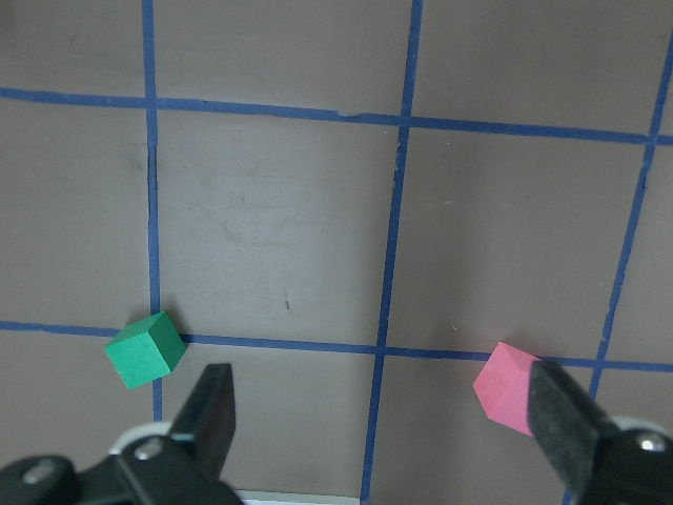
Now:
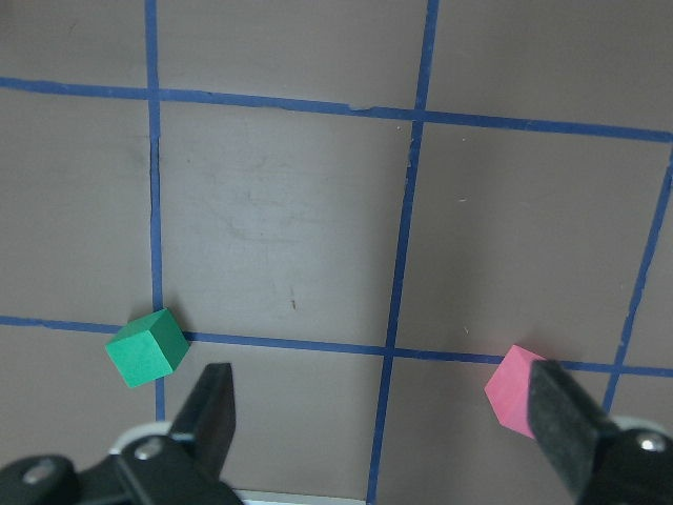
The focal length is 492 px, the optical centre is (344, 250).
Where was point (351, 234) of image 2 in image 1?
[342, 236]
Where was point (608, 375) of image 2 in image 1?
[591, 370]
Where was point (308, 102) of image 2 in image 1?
[299, 110]
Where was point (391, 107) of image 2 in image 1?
[379, 114]
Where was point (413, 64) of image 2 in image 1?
[399, 73]
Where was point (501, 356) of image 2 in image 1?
[487, 353]
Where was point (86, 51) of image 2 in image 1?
[86, 62]
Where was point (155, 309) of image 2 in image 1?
[152, 312]
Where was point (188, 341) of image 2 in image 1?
[185, 343]
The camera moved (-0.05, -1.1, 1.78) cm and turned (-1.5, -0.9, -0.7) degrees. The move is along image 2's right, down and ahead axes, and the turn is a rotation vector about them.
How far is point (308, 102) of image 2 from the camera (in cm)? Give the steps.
Match in image 1: (299, 110)
Lens distortion: small
With the camera's turn undone = (299, 110) rotated by (1.5, 0.9, 0.7) degrees = (308, 96)
Shift in y = 96 - 102 = -6 px, too small to triangulate
Depth by eye ~ 43.6 cm
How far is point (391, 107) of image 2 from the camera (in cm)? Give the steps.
Match in image 1: (379, 114)
Lens distortion: small
With the camera's turn undone = (379, 114) rotated by (1.5, 0.9, 0.7) degrees = (389, 100)
Shift in y = 100 - 107 = -7 px, too small to triangulate
Depth by eye ~ 43.7 cm
